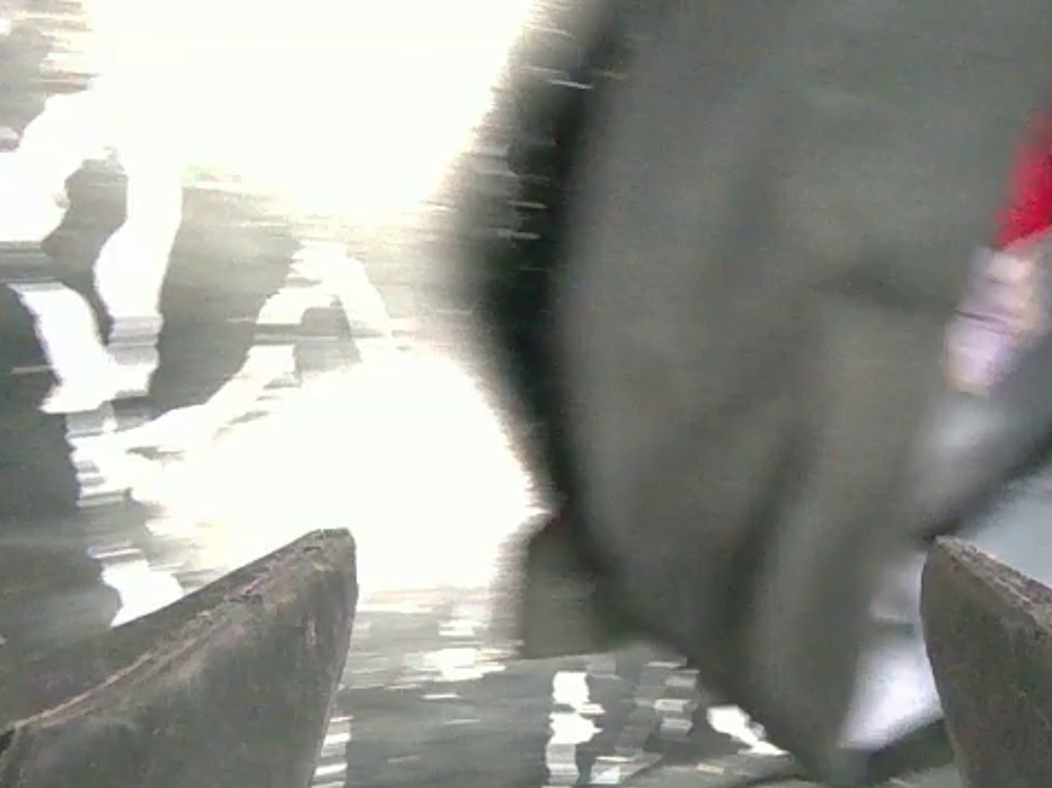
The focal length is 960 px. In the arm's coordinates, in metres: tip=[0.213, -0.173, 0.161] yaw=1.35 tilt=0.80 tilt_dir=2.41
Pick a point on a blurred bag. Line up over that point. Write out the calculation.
Blurred bag: at (789, 304)
Spot straight below the gripper: (415, 415)
Error right in the picture ≈ 0.084 m
Error up in the picture ≈ 0.033 m
Picture right, in the arm's axes = (cos(yaw), sin(yaw)) = (cos(1.35), sin(1.35)) = (0.219, 0.976)
Picture up, in the arm's axes = (-sin(yaw), cos(yaw)) = (-0.976, 0.219)
Move = error right · picture right + error up · picture up = 0.084 · (0.219, 0.976) + 0.033 · (-0.976, 0.219) = (-0.014, 0.089) m
Target = tip + move = (0.213, -0.173) + (-0.014, 0.089) = (0.199, -0.084) m
Length of the move = √((-0.014)² + 0.089²) = 0.090 m
Lined up already (within 0.02 m)? 0.090 ≥ 0.02, so no
